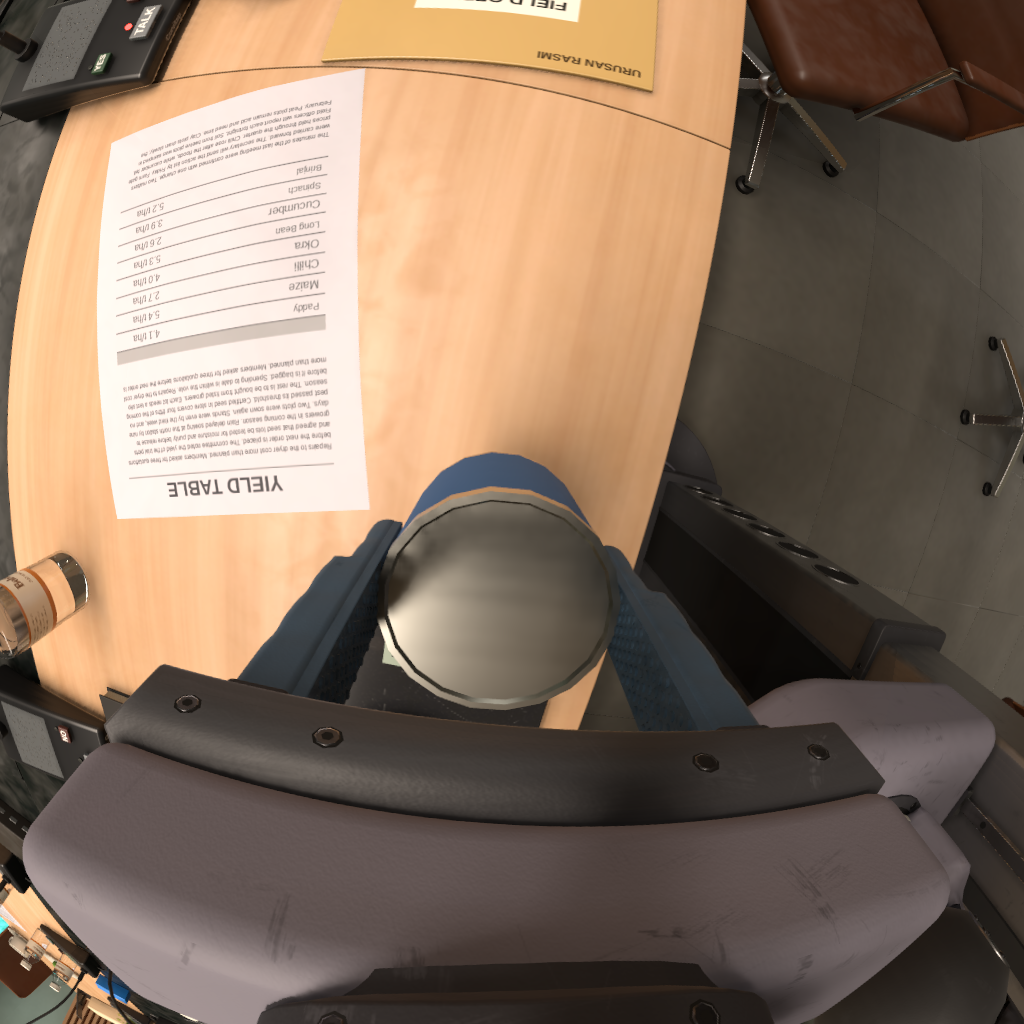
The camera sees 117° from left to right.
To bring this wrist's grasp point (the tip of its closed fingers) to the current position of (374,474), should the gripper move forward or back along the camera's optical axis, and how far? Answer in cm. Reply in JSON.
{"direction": "forward", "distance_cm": 9.1}

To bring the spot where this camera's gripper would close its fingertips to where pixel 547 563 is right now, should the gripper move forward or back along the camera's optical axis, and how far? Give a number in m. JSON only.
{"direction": "back", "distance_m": 0.049}

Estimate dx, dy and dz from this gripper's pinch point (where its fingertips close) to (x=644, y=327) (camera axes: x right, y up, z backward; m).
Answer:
(0.086, 0.131, -0.074)

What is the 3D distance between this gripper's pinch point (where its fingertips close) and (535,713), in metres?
0.17

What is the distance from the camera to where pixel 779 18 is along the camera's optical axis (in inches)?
15.81

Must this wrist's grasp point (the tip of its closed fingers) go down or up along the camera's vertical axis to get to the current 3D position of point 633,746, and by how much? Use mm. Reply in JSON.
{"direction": "down", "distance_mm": 17}

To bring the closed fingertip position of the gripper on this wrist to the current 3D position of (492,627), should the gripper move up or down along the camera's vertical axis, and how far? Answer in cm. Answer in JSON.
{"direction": "down", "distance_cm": 1.8}

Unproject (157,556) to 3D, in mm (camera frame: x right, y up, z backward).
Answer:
(-263, -33, -306)

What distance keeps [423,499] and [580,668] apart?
3.37 inches

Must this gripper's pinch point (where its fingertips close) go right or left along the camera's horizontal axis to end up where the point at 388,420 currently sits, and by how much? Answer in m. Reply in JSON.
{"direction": "left", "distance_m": 0.068}

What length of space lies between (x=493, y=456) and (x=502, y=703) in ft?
0.33

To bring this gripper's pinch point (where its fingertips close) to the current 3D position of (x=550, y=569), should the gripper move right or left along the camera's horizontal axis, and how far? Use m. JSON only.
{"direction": "right", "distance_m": 0.019}

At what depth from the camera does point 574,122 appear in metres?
0.24

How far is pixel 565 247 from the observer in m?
0.27

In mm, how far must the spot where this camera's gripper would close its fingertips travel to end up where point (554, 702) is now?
188

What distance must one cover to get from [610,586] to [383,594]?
7.4 centimetres

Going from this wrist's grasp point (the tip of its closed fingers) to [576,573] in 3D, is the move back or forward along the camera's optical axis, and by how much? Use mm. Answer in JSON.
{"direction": "back", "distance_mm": 47}

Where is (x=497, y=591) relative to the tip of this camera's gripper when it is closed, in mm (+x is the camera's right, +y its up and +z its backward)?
(2, -6, 47)

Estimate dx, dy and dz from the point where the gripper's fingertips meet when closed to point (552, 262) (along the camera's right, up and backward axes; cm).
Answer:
(3.0, 16.7, -6.2)

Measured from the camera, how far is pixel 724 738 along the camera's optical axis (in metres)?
0.07
